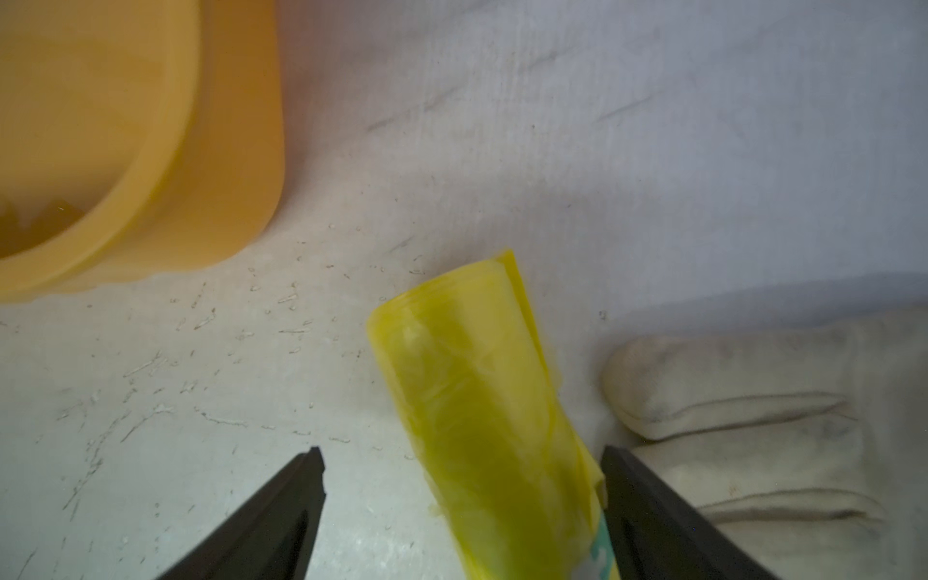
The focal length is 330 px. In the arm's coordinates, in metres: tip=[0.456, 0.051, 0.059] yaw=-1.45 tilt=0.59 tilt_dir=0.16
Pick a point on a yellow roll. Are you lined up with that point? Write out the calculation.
Yellow roll: pixel (466, 383)
Spot straight below the gripper: (460, 469)
Gap right in the picture: about 0.002 m
Gap up in the picture: about 0.024 m
Picture right, in the arm's axes = (cos(yaw), sin(yaw)) = (cos(-1.45), sin(-1.45)) = (0.121, -0.993)
Picture up, in the arm's axes = (-sin(yaw), cos(yaw)) = (0.993, 0.121)
Move = gap right * picture right + gap up * picture up = 0.002 * (0.121, -0.993) + 0.024 * (0.993, 0.121) = (0.024, 0.001) m
Goal = tip + move = (0.456, 0.051) + (0.024, 0.001) = (0.480, 0.052) m
Distance to move = sqrt(0.024^2 + 0.001^2) = 0.024 m
Lined up (within 0.02 m)? 0.024 >= 0.02, so no
